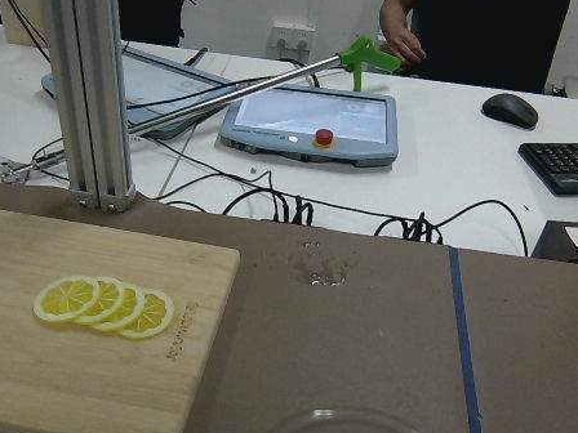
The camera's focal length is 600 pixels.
the spot at (216, 299) z-depth	22.0 in.
measured depth of the spot at (155, 58)	46.0 in.
distance camera to the spot at (109, 334)	20.3 in.
the spot at (150, 130) camera range	38.1 in.
the spot at (316, 382) compared to the spot at (354, 62), nearer	The spot at (316, 382).
distance from the spot at (216, 299) to the spot at (354, 62)	28.0 in.
